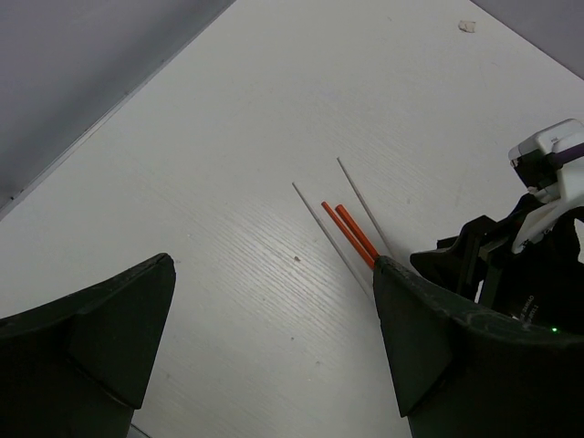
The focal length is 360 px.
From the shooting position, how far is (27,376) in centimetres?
6.7

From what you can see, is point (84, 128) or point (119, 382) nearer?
point (119, 382)

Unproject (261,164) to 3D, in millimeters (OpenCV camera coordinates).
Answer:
(-26, -64, 398)

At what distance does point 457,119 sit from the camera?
0.464 m

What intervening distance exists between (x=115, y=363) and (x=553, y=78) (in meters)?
0.655

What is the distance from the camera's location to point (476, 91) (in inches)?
19.02

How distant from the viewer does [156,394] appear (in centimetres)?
31.8

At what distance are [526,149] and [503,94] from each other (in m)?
0.346

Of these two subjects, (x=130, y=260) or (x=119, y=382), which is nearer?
(x=119, y=382)

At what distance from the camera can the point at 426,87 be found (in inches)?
18.49

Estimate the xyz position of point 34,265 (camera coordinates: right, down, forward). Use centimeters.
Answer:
(-23.4, 4.0, 33.0)

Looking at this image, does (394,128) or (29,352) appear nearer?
(29,352)

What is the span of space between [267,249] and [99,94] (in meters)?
0.268

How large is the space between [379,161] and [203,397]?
0.315 meters

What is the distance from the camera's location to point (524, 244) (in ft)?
0.757

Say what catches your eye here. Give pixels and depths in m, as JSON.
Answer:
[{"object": "chopsticks", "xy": [352, 234], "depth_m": 0.394}]

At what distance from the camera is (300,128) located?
0.420 meters

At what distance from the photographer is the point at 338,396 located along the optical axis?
1.133ft
